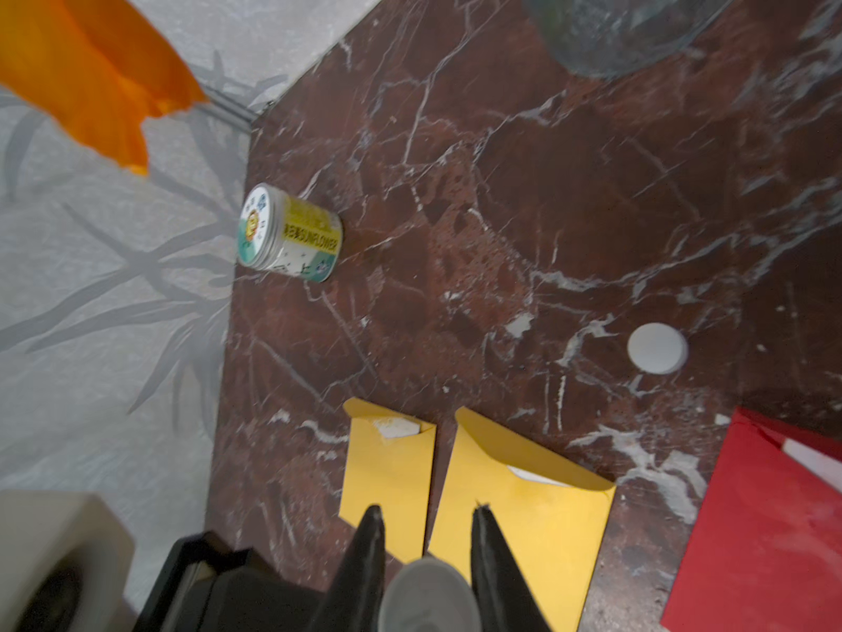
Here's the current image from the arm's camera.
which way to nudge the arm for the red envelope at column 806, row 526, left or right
right
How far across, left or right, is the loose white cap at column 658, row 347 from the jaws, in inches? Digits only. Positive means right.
+4.5
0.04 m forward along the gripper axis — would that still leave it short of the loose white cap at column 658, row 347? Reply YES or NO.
YES.
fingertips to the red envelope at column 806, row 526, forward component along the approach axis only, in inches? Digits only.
1.4
